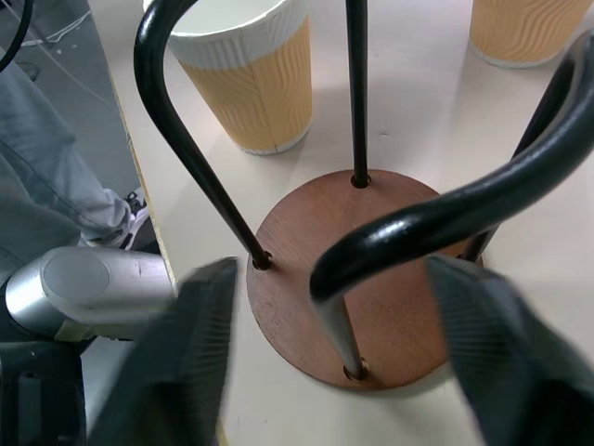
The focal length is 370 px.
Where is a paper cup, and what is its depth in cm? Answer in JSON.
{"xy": [242, 50], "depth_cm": 15.6}
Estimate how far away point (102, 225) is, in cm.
101.1
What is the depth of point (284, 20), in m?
0.155
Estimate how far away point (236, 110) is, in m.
0.188
